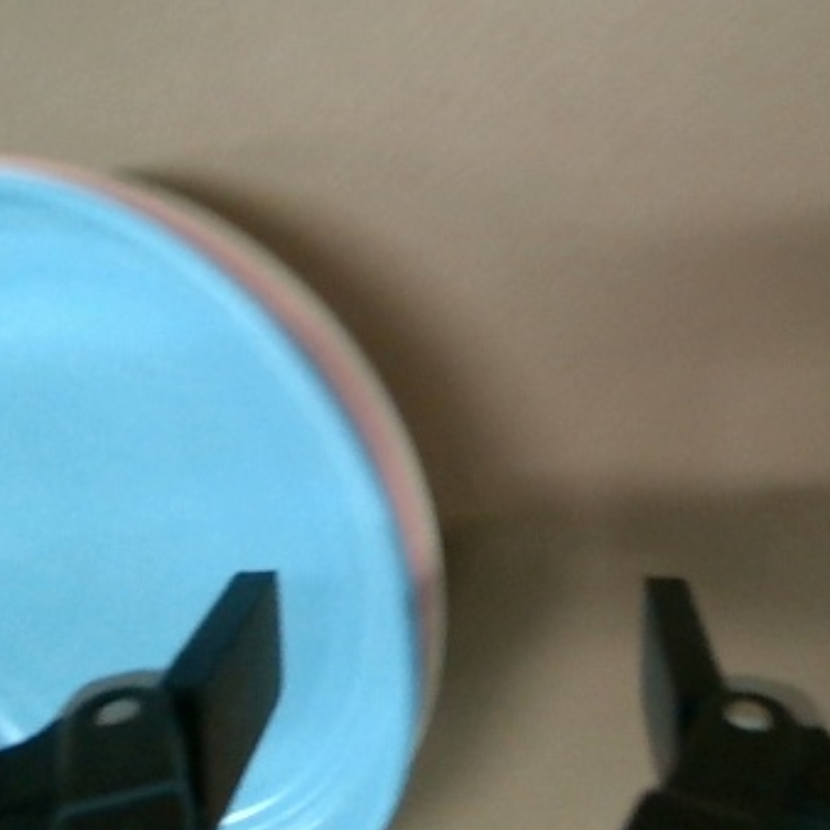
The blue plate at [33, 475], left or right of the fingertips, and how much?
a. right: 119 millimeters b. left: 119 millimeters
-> b
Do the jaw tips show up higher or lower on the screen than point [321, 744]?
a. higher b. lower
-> a
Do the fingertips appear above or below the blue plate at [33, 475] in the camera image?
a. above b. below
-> b
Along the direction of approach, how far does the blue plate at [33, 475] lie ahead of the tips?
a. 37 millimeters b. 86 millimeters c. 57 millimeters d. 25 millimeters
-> b
